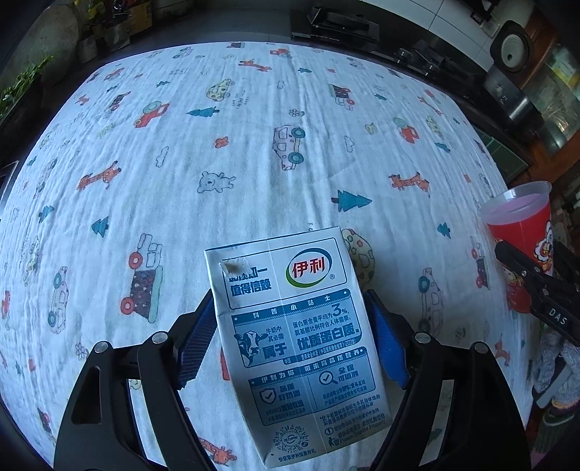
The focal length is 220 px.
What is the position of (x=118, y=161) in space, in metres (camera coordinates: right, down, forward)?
(-0.156, -0.066, 0.149)

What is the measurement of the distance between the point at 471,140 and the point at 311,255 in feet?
1.312

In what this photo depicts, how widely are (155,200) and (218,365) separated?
119mm

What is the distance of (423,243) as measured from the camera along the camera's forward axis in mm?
162

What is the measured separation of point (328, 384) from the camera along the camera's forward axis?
0.083 metres

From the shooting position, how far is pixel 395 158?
197 mm

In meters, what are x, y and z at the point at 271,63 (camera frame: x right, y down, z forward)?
(-0.028, -0.236, 0.243)

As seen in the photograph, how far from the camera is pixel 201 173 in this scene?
0.155 metres

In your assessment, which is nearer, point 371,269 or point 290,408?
point 290,408

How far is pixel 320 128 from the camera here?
19.4cm

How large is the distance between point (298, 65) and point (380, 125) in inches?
5.98

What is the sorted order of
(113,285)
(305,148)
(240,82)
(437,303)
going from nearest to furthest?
(113,285) < (437,303) < (305,148) < (240,82)

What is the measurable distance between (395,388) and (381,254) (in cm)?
9.8

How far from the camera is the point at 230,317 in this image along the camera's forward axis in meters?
0.090

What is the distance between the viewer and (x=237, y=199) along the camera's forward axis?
150 mm

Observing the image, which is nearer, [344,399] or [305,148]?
[344,399]

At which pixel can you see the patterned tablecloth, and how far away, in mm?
(218, 145), 168 mm

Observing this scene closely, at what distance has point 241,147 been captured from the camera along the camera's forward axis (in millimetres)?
170
